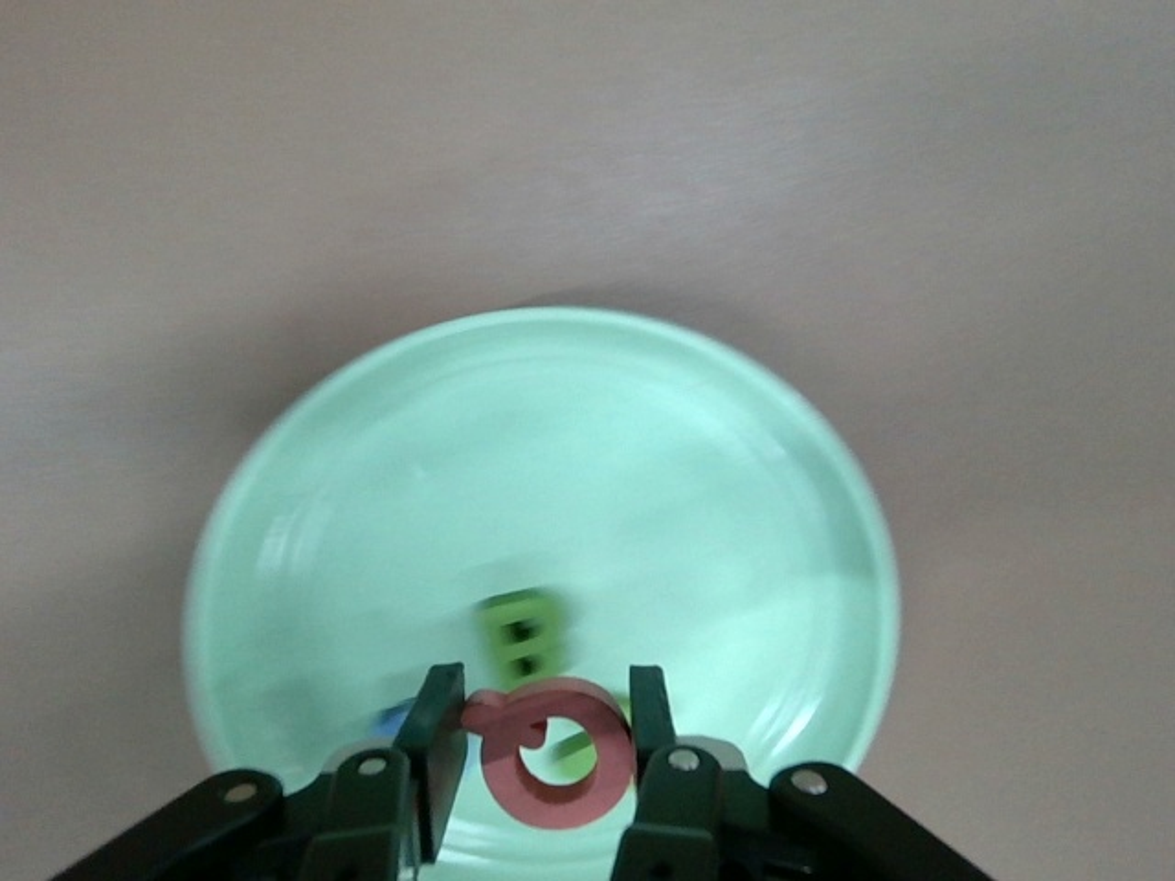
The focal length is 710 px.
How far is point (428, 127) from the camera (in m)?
0.189
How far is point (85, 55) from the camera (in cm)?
18.0
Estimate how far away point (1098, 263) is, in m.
0.210
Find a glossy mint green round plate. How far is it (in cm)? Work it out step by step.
Pixel: (606, 459)
Edge pixels: (199, 552), (887, 541)
Size in the image = √((887 - 199)² + (552 - 541)²) = 688 px
Real size ≈ 18.3 cm
Depth = focal length × real size / size in the image = 710 × 18.3 / 688 = 18.9 cm
